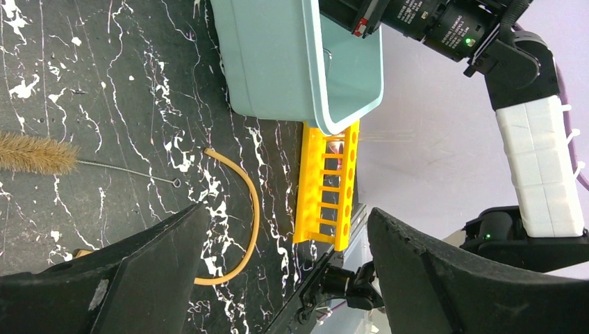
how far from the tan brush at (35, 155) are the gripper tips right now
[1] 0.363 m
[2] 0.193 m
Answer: 2
